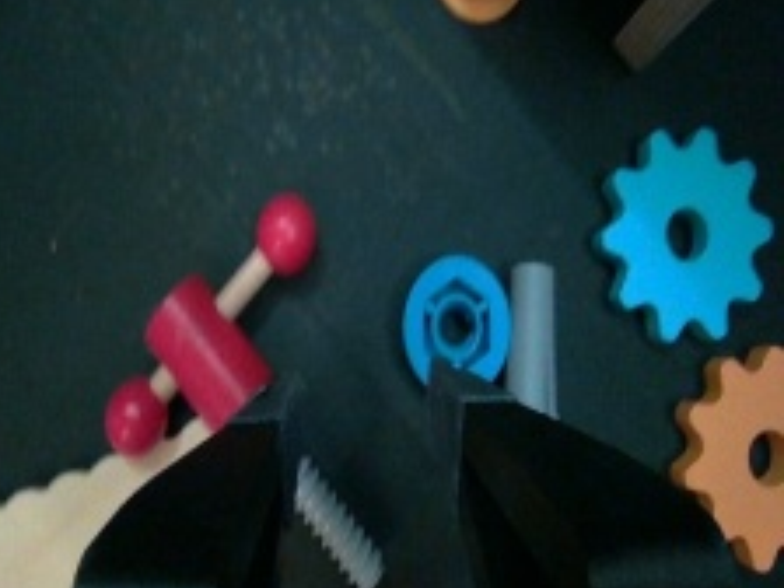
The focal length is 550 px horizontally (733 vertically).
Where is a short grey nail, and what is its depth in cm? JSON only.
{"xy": [530, 320], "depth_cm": 17.7}
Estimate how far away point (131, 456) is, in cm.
18.4
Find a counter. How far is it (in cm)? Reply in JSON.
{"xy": [99, 92], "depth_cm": 20.7}
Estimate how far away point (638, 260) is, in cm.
18.1
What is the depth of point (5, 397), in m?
0.20
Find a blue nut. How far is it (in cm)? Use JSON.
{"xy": [449, 316], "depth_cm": 18.9}
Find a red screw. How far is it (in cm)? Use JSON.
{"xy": [211, 337], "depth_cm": 18.0}
